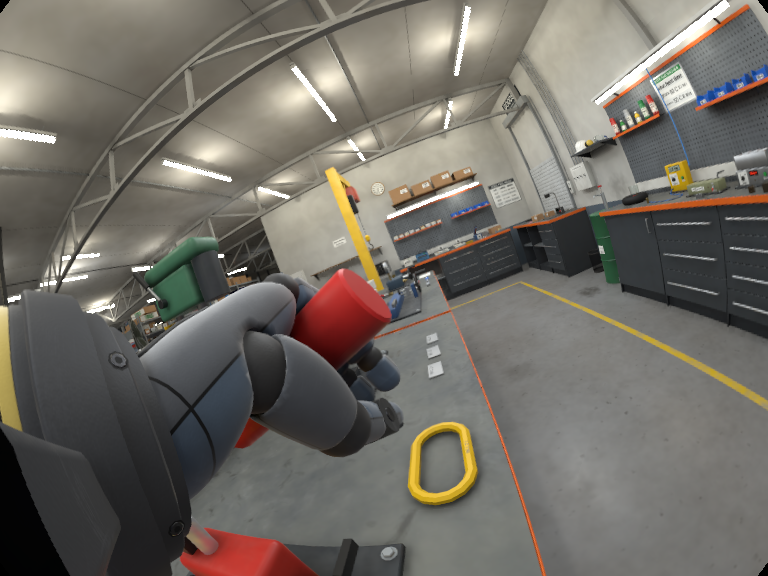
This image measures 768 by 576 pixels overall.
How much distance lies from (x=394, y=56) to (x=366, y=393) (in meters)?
3.614

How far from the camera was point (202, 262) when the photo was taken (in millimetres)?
936

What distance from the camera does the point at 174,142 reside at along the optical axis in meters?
2.296

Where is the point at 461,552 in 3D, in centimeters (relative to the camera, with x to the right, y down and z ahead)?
(8.6, 29.4, 21.0)

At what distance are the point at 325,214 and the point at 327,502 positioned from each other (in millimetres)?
6277

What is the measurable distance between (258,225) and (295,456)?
761.8cm

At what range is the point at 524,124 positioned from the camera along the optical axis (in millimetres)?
4032

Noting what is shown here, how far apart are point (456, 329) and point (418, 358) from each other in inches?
7.95

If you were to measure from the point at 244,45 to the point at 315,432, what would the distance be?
241.0 cm

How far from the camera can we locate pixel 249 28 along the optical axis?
1.359 m

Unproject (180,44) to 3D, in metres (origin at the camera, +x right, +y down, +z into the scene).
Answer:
(-1.549, -1.853, 1.183)

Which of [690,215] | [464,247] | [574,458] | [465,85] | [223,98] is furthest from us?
[464,247]

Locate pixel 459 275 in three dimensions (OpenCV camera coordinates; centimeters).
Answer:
(145.4, -24.1, 534.6)

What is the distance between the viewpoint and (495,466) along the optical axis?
327 mm

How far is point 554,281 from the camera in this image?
3.754 m

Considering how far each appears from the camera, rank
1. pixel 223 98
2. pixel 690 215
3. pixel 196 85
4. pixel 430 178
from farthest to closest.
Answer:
pixel 430 178, pixel 223 98, pixel 196 85, pixel 690 215

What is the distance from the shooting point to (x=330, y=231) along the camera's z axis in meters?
6.231

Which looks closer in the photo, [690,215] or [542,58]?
[690,215]

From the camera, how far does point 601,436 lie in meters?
1.023

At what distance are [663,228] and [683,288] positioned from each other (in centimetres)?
50.3

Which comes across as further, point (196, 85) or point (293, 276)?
point (293, 276)

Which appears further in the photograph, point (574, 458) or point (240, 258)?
point (240, 258)

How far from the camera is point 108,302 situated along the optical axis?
556.7cm
